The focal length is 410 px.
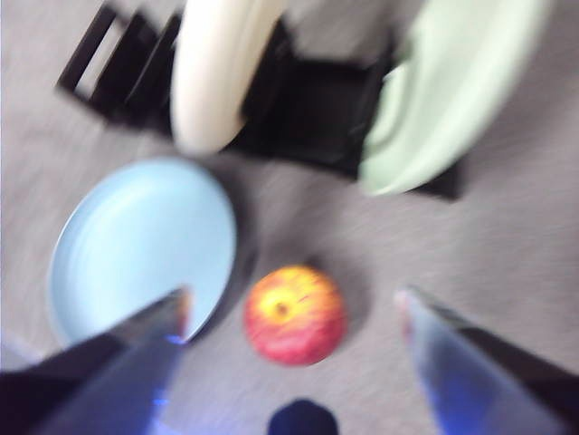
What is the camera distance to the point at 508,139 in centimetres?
33.4

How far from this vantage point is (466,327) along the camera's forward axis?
0.106 m

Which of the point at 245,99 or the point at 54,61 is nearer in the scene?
the point at 245,99

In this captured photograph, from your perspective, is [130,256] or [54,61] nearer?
[130,256]

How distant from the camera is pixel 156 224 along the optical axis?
0.411 metres

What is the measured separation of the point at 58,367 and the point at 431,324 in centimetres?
9.3

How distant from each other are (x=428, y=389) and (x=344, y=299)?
0.699 feet

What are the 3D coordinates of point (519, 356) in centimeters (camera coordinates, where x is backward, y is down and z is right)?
(-8.9, 3.0, 4.8)

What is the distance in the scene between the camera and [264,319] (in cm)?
28.4

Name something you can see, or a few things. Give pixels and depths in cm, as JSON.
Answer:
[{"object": "apple", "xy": [294, 314], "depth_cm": 27.7}, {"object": "blue plate", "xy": [140, 239], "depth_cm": 41.0}]

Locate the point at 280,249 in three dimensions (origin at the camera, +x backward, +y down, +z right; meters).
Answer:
(-0.363, 0.030, -0.015)

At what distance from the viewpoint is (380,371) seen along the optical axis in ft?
1.001

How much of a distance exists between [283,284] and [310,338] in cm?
4.1

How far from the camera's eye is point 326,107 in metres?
0.397

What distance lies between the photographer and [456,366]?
0.106m

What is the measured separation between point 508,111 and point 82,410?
1.190 ft

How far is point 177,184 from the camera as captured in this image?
1.353ft

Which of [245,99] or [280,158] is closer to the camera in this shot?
[245,99]
